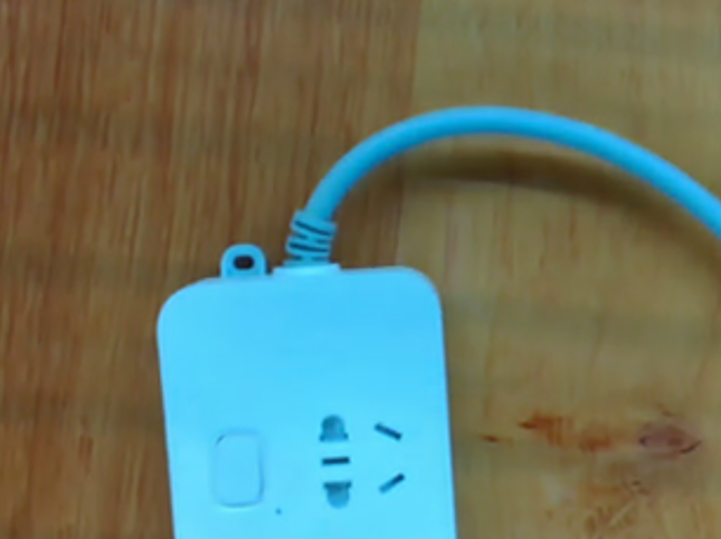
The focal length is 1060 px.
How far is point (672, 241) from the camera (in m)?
0.302
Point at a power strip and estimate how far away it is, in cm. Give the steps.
Position in the image: (300, 347)
Edge pixels: (170, 449), (447, 431)
Size in the image = sqrt((447 - 170)^2 + (449 - 431)^2) = 278 px
Real size ≈ 7.2 cm
Depth = focal length * real size / size in the image = 1060 * 7.2 / 278 = 27.5 cm
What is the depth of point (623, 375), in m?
0.306
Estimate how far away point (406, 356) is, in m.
0.277
